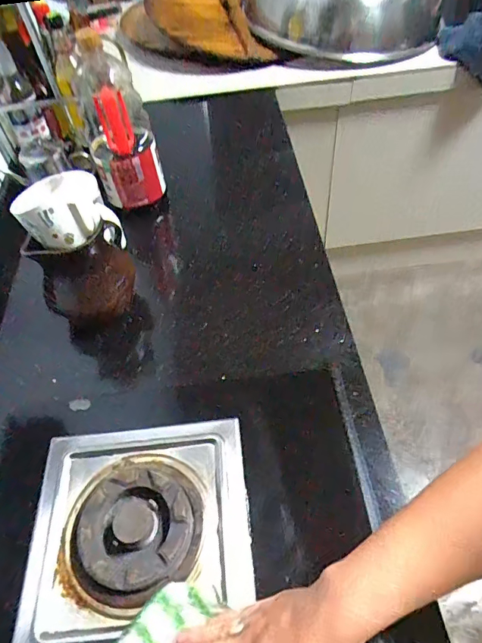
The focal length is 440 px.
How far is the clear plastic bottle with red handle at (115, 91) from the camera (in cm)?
70.8
